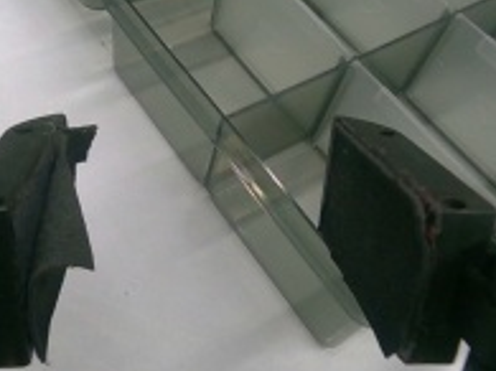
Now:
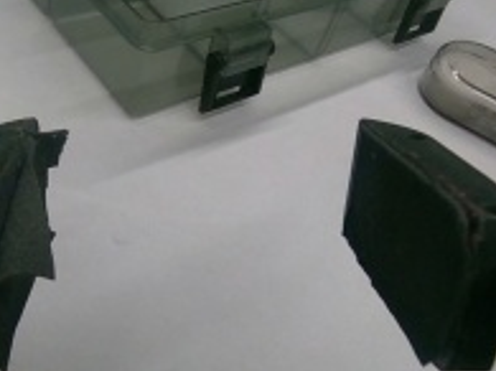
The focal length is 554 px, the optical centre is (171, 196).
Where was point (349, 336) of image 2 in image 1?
out of view
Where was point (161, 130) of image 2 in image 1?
[358, 360]
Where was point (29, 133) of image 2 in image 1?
on the gripper
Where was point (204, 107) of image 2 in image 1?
hidden
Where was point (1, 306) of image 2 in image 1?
on the gripper
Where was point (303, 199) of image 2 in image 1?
out of view
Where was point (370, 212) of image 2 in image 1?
on the gripper
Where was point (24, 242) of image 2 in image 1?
on the gripper
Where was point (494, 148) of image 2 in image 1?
out of view
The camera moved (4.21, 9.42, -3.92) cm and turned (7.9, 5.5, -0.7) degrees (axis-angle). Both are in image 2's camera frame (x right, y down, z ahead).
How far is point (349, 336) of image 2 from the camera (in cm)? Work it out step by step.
Match in image 1: out of view, so can't triangulate
Estimated depth ≈ 16.0 cm
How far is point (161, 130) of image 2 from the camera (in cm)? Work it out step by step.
Match in image 1: (358, 360)
Lens distortion: small
Without the rotation = (358, 360) rotated by (-7.9, -5.5, 0.7) degrees = (306, 443)
Parallax in y = 443 − 130 = 313 px
Pixels from centre = 443 − 196 = 247 px
Depth = (focal length × move down − pixels from centre × move ahead) ÷ parallax = (554 × 9.42 − 247 × (-3.92)) ÷ 313 = (5218.68 − (-968.24)) ÷ 313 = 6186.92 ÷ 313 = 19.8 cm
